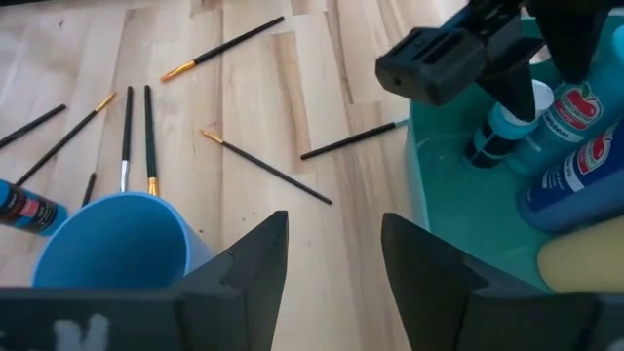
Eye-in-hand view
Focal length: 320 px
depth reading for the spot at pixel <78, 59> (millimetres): 404
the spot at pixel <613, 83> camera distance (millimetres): 193
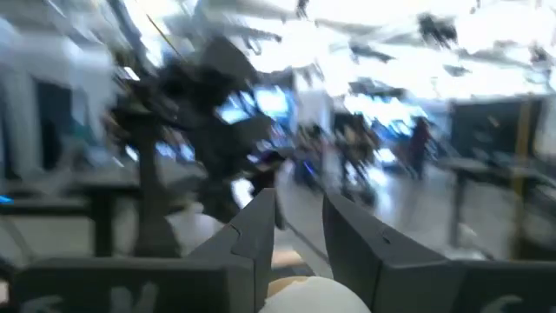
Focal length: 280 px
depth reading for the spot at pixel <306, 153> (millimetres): 5201
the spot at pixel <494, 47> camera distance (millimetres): 3459
